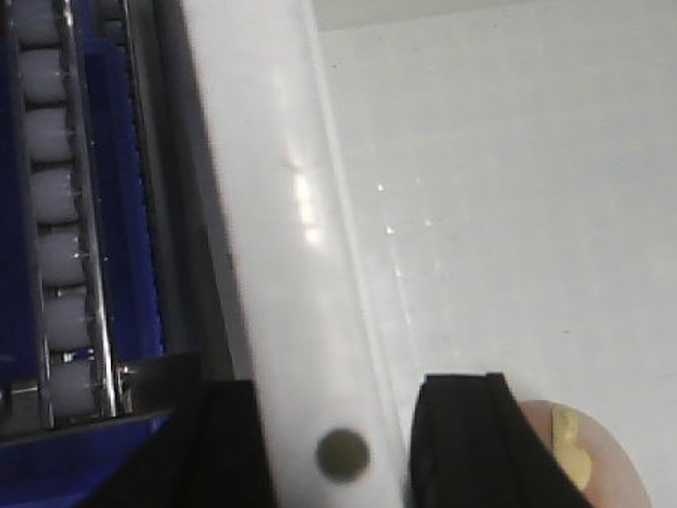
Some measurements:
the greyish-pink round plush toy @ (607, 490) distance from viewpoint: 26.2 centimeters
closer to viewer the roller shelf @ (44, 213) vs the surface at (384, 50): the surface at (384, 50)
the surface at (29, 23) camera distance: 42.1 centimeters
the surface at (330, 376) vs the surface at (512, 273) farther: the surface at (512, 273)
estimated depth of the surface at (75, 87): 43.1 centimeters
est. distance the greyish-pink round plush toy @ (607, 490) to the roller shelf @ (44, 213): 31.5 centimeters
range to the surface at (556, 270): 33.0 centimeters
